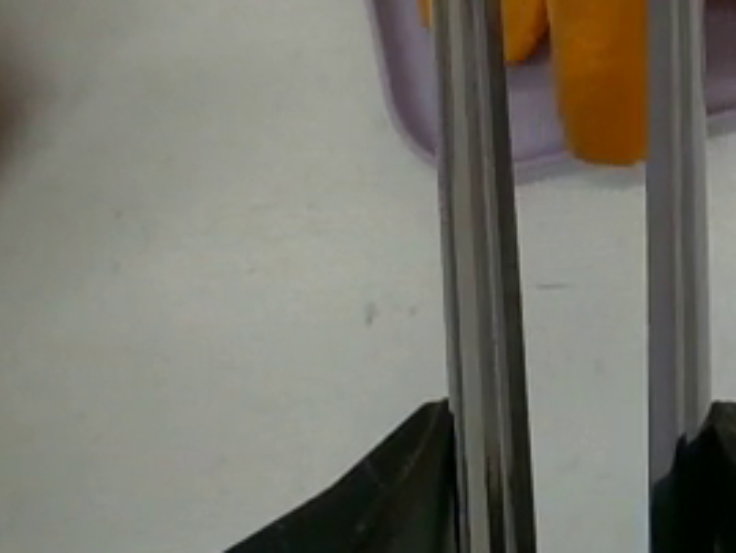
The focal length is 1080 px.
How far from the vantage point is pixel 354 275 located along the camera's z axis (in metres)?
0.376

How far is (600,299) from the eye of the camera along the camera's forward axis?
1.136 feet

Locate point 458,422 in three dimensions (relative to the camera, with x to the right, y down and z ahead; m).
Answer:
(0.012, 0.019, 0.139)

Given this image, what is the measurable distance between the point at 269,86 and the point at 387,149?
0.050m

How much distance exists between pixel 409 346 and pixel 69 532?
13.8cm

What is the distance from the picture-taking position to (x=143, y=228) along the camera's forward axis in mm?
405

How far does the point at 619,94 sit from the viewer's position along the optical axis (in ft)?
1.003

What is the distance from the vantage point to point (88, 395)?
0.406m

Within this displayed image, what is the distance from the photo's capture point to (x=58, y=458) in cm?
40.8

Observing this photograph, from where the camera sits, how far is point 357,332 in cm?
37.4

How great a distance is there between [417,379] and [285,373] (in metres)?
0.047

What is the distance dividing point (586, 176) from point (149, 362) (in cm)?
16.7

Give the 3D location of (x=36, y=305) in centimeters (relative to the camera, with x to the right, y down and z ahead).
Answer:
(-11.6, 1.0, 41.7)

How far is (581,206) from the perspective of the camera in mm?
351

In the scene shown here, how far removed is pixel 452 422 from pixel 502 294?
0.71 inches

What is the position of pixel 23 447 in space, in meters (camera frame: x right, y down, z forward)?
(-0.119, 0.060, 0.414)

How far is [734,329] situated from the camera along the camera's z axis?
0.330 metres

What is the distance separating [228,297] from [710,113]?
17.7 cm
